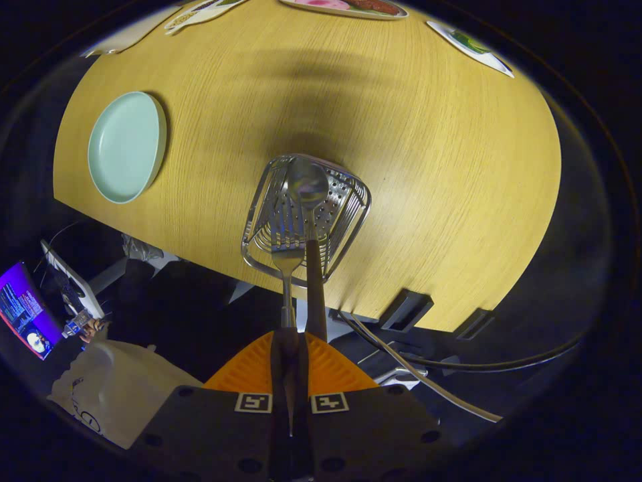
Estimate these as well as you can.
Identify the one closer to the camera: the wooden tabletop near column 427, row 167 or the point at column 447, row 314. the wooden tabletop near column 427, row 167
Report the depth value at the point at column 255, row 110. Close to 7.9 inches.
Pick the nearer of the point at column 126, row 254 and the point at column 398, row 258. The point at column 398, row 258 is closer.
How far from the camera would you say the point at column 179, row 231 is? Depth: 11.0 inches.
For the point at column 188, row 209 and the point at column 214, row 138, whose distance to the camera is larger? The point at column 188, row 209 is deeper.
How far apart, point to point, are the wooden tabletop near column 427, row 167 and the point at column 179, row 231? 13.7 inches or so.
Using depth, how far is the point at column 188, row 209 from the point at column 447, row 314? roughly 17.0 inches
